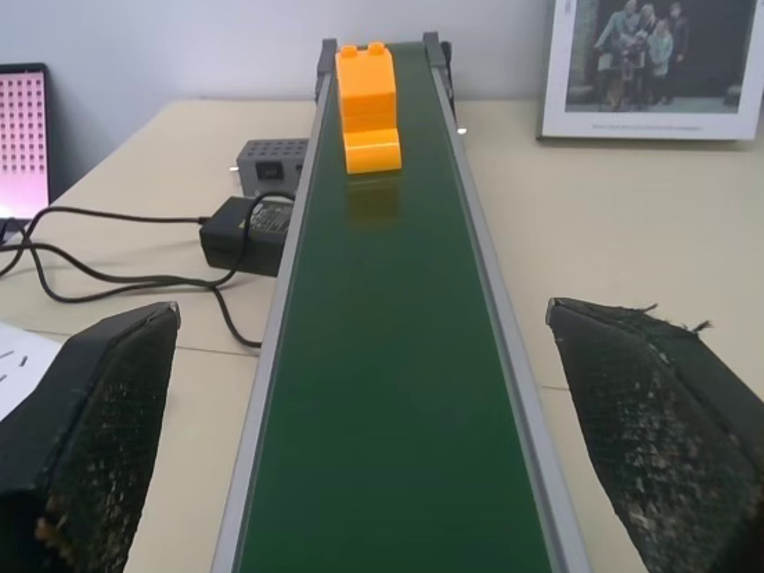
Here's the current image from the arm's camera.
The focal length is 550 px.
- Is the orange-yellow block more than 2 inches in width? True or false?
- false
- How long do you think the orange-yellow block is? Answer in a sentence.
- Physically, the orange-yellow block is about 3.1 inches in length.
